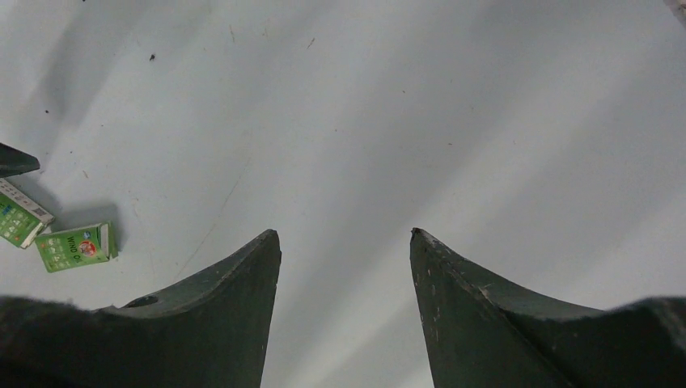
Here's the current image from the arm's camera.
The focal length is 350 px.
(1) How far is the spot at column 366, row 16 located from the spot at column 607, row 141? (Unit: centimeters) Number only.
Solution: 25.5
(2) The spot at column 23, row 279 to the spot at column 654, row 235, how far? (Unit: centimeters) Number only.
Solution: 62.2
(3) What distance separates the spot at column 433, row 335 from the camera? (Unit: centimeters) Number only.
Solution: 11.0
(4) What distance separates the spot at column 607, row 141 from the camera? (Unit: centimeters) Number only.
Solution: 32.8
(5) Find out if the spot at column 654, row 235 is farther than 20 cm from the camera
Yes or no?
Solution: Yes.
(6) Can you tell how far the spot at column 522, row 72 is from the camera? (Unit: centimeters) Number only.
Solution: 31.2
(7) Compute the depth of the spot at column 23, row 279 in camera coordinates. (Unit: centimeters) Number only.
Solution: 33.0
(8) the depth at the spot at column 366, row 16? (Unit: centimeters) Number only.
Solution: 29.7
